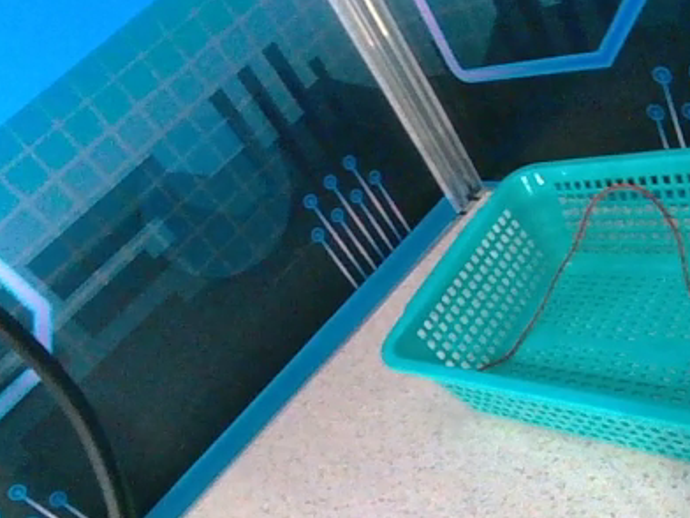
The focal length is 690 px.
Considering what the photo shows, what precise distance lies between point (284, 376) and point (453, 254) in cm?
31.4

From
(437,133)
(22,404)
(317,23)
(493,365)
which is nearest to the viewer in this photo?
(493,365)

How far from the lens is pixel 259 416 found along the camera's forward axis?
2.667 ft

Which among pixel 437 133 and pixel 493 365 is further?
pixel 437 133

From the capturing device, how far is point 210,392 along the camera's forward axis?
32.26 inches

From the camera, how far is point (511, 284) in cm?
66.1

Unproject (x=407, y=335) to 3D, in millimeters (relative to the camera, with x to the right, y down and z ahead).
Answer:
(54, 66, 590)

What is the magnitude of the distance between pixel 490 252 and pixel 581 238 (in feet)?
0.31

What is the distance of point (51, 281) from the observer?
71.1 centimetres

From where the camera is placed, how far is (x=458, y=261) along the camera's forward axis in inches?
24.88

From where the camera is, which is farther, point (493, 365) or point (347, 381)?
point (347, 381)

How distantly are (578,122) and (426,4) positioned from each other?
215 millimetres

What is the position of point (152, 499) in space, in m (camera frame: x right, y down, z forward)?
(-0.228, 0.284, 0.795)

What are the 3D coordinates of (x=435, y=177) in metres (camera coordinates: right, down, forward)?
(0.125, -0.111, 0.957)

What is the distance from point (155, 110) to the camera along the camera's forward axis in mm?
749

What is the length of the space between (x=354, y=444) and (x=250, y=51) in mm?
448

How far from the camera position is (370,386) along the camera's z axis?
0.73 metres

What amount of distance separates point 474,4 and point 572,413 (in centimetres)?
46.2

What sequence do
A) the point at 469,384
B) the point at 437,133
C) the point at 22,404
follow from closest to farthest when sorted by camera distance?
the point at 469,384 → the point at 22,404 → the point at 437,133

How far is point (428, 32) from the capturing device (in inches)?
32.51

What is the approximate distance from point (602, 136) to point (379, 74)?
290 millimetres

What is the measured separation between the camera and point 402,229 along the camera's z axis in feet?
3.09

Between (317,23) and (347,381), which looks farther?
(317,23)
